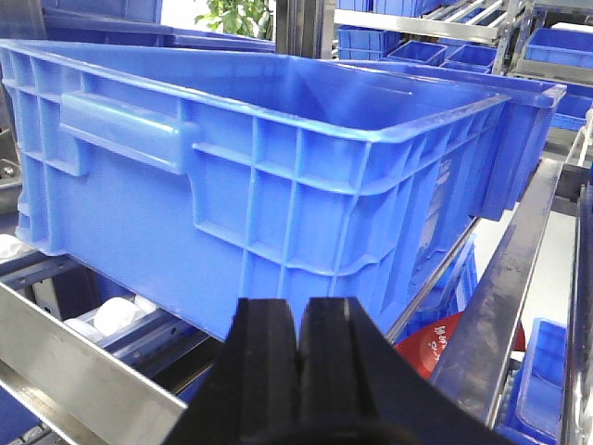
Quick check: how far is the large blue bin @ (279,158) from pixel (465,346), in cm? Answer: approx 19 cm
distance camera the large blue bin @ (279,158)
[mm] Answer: Approximately 228 mm.
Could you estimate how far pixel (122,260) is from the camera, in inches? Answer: Around 13 in.
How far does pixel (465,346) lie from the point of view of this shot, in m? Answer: I'd say 0.31 m.
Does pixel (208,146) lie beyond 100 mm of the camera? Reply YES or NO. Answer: YES
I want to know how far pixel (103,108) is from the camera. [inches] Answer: Somewhere near 10 in.
